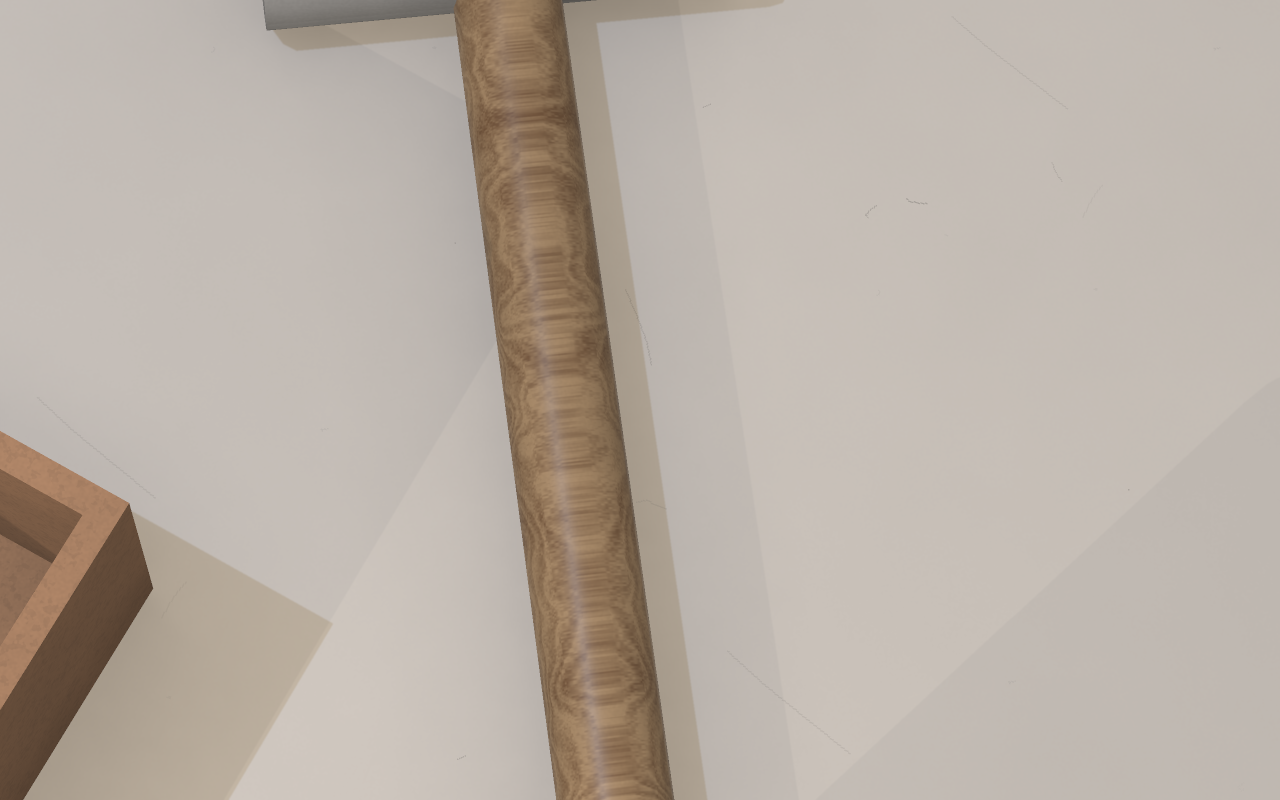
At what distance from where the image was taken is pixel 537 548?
670 mm

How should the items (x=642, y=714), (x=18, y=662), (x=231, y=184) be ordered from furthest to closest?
1. (x=231, y=184)
2. (x=642, y=714)
3. (x=18, y=662)

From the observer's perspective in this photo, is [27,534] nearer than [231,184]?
Yes

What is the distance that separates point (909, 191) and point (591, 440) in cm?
10.5

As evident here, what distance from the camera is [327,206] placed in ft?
2.324

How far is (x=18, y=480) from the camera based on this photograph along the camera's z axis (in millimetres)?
608

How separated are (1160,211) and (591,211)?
0.135m

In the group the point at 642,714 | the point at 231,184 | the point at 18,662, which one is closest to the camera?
the point at 18,662

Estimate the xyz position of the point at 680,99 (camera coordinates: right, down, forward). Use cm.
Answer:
(0.9, -7.0, 72.3)

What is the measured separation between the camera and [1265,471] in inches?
27.96

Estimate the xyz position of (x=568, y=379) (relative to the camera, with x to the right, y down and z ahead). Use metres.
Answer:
(-0.015, -0.004, 0.675)

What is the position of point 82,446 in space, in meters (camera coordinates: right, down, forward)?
(-0.123, 0.010, 0.688)

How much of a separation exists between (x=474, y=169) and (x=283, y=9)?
0.184 ft

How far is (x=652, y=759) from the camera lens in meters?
0.656

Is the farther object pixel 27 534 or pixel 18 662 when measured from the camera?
pixel 27 534

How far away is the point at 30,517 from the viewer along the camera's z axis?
2.094 feet

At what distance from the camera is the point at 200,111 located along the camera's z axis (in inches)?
28.03

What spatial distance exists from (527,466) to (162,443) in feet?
0.271

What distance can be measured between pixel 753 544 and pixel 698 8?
12.9cm

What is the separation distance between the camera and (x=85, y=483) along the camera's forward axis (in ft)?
1.993

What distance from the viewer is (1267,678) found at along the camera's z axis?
0.696 meters

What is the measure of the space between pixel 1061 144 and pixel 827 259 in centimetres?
6.3

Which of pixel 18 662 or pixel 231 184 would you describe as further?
pixel 231 184
